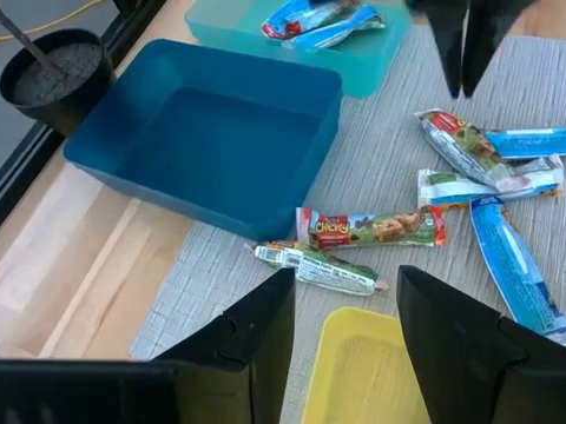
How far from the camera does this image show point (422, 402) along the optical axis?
293 millimetres

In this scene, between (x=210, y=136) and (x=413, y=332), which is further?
(x=210, y=136)

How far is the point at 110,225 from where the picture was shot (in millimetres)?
438

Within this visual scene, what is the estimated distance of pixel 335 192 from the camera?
400 millimetres

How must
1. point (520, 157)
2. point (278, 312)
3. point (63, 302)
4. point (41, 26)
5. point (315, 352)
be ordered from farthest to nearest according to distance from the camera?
point (41, 26), point (63, 302), point (520, 157), point (315, 352), point (278, 312)

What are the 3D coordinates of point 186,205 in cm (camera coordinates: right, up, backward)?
(-9.2, 0.6, -37.0)

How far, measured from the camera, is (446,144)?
1.235 feet

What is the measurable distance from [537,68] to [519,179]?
0.574ft

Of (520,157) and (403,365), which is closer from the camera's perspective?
(403,365)

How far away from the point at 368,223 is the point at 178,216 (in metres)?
0.21

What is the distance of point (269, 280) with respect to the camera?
9.5 centimetres

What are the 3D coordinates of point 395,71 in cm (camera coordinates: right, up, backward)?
(13.8, 17.3, -46.3)

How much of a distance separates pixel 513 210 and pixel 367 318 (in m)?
0.18

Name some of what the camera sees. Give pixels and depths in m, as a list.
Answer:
- teal tray (361, 71): 0.416 m

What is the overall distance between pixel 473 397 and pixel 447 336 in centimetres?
1.2

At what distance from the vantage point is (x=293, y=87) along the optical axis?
432 millimetres

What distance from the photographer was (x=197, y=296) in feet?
1.24

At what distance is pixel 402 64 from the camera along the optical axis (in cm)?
46.6
